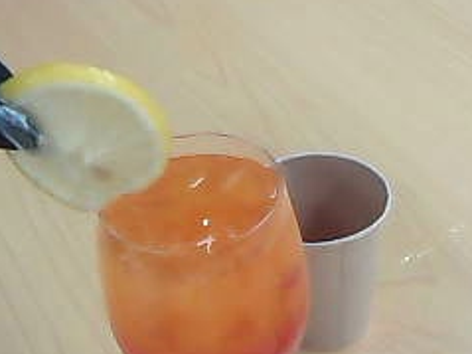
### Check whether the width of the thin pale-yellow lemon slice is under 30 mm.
no

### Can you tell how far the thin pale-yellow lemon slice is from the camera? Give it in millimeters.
273

